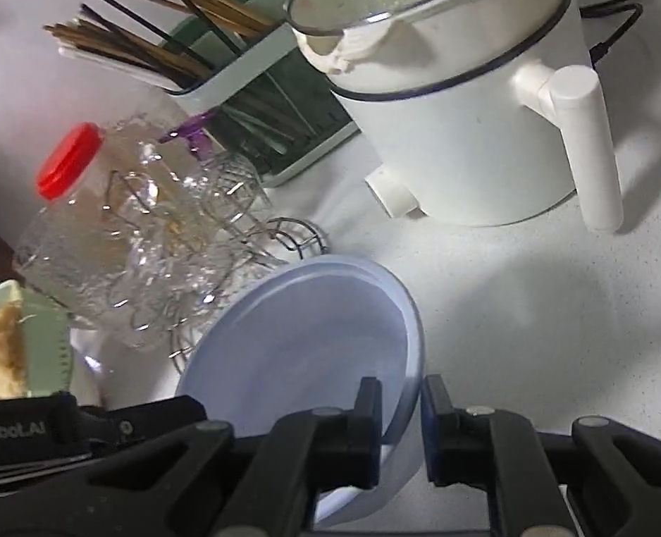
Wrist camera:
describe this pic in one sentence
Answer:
A black robot gripper is at the rim of a tilted pale blue-grey bowl on a white speckled surface, with a white pot-like appliance, a rack of glassware, a red-lidded clear jar and a holder of chopsticks behind it.
What's the depth to the spot at <608, 51>, in centimeters?
Answer:
36.6 centimetres
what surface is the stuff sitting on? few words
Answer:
white speckled countertop
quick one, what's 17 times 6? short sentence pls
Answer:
17 times 6 is 102.
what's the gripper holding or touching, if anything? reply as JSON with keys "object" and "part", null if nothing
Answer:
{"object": "pale blue-grey bowl", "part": "rim"}
